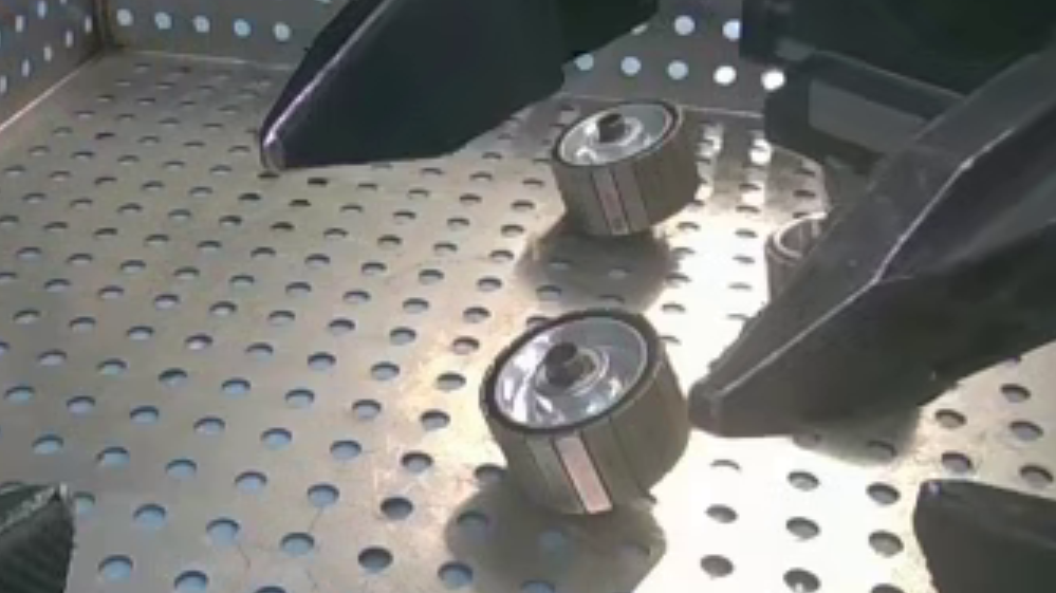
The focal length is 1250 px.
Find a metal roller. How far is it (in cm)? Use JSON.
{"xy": [581, 404], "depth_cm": 22.5}
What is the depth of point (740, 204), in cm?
34.2
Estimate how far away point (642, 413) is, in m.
0.22
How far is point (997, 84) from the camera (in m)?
0.12
